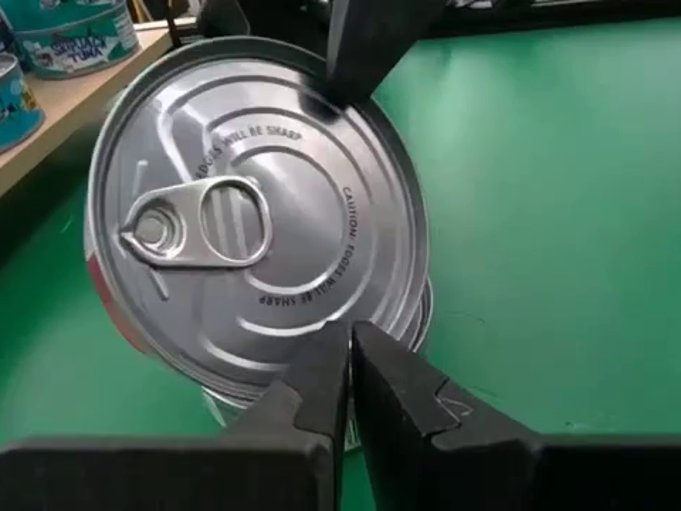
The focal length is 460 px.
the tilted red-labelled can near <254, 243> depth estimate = 11.3 cm
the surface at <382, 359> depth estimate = 8.3 cm
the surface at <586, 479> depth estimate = 3.7 cm
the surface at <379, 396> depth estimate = 7.8 cm
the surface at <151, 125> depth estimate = 10.3 cm
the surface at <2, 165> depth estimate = 22.4 cm
